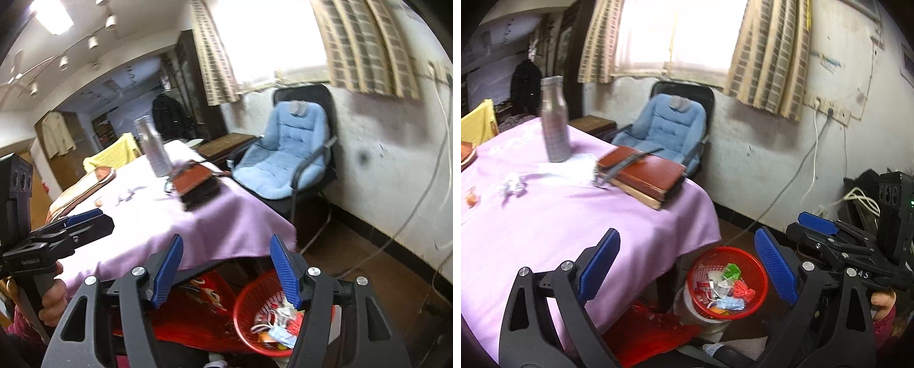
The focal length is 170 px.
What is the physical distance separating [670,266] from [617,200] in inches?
5.60

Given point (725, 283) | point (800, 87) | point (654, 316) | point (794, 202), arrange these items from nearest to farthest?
point (725, 283)
point (654, 316)
point (800, 87)
point (794, 202)

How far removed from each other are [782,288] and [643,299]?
3.147 feet

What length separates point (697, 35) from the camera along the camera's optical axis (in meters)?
0.831

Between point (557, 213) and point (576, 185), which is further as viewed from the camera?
point (576, 185)

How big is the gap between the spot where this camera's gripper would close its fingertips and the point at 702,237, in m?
0.209

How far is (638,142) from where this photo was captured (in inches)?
43.33

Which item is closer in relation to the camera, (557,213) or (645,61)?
(557,213)

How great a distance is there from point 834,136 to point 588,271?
3.539 ft

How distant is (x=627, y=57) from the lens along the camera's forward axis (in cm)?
112.1

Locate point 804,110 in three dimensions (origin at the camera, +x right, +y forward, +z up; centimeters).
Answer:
(61.8, 71.7, 37.0)

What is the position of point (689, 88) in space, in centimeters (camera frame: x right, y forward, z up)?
(0.5, 96.9, 57.0)

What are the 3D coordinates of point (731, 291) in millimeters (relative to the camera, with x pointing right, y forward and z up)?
(119, 394, -300)

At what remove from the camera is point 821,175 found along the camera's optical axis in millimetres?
809

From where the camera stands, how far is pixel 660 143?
1.094 m

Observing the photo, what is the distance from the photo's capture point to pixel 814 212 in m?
0.920

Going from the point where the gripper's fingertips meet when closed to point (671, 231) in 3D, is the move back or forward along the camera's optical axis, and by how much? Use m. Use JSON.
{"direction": "forward", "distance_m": 0.127}

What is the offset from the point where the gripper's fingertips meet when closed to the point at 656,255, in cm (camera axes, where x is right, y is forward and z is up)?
(-4.5, 10.4, -7.4)

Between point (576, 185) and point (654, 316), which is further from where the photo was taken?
point (654, 316)

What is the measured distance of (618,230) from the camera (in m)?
0.222

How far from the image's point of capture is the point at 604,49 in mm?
971

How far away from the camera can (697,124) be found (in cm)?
94.2

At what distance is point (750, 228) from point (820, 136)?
833 mm

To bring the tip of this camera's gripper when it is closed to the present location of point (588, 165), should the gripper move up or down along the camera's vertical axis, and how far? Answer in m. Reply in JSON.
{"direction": "up", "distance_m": 0.067}

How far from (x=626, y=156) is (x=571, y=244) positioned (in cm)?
17.9

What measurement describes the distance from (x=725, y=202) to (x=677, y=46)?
114.5 centimetres

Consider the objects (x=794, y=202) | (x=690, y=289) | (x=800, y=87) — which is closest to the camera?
(x=690, y=289)
